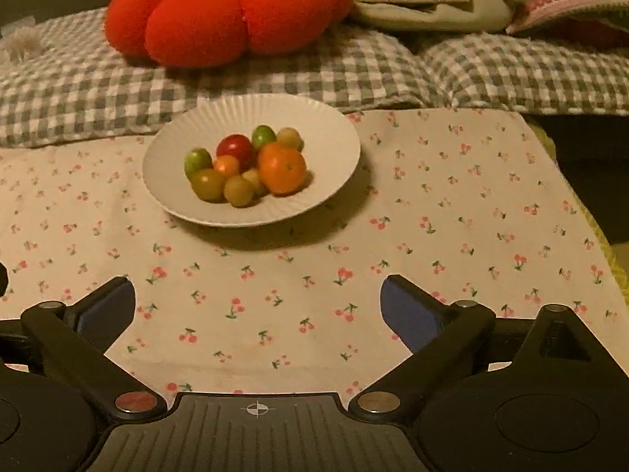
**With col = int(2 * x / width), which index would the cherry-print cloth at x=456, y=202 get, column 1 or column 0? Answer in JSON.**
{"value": "column 1"}

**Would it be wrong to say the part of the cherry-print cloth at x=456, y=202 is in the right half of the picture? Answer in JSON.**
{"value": "no"}

